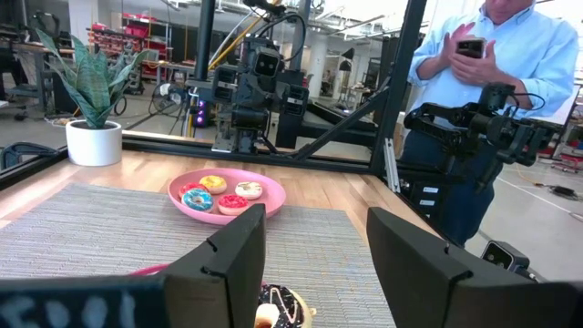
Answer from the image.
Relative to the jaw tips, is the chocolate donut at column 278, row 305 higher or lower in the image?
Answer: lower
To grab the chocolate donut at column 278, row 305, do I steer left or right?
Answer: left
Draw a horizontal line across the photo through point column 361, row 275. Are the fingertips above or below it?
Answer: above
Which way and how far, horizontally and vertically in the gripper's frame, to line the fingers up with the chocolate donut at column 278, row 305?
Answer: left 2.3 cm, down 13.4 cm
